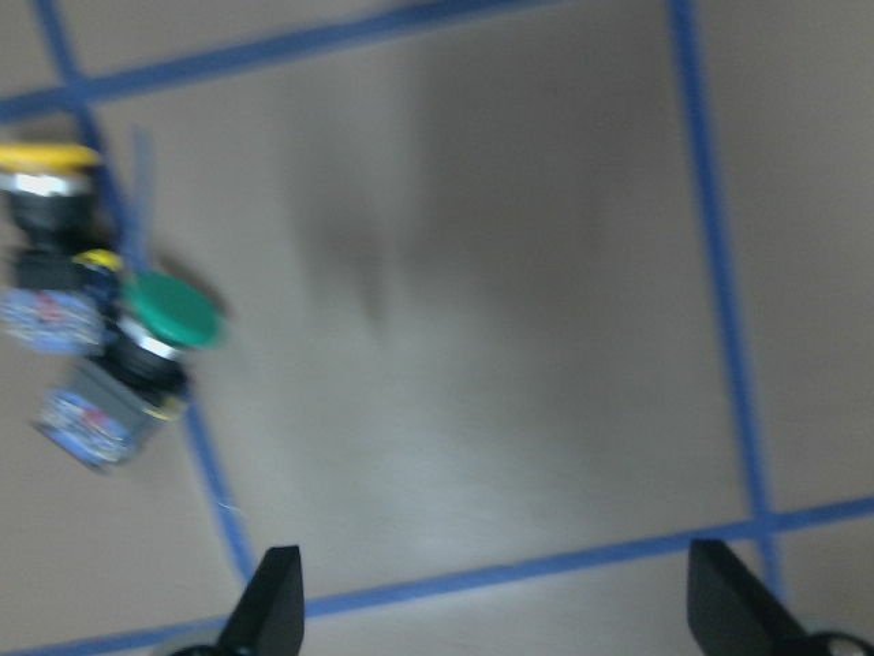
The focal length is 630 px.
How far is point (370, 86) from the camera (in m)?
0.252
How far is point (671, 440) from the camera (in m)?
0.284
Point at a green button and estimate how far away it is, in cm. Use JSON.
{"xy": [171, 308], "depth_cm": 26.9}
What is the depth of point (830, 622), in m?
0.304
